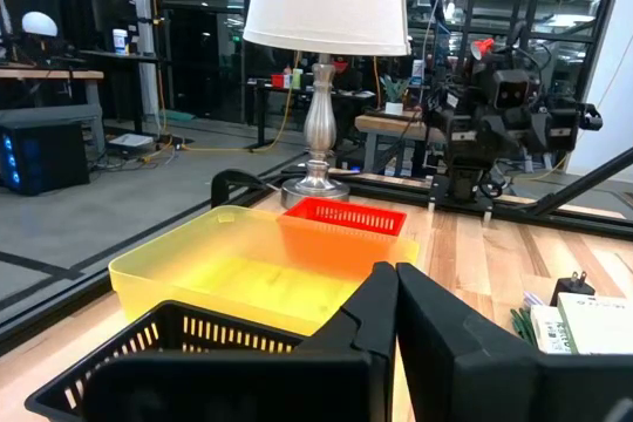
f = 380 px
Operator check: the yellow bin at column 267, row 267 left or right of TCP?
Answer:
left
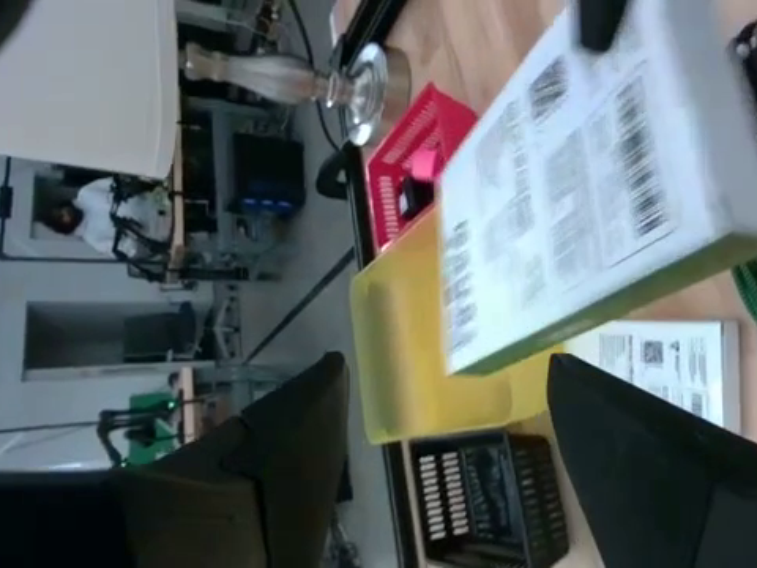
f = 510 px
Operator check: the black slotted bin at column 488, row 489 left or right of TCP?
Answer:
right
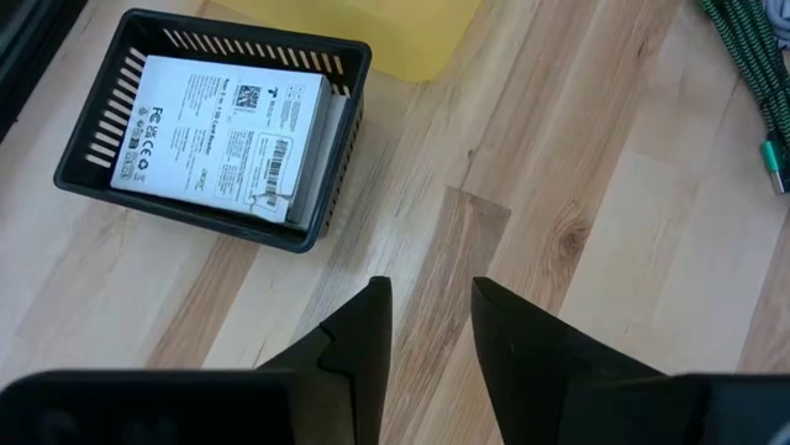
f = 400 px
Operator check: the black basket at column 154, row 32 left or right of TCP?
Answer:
left
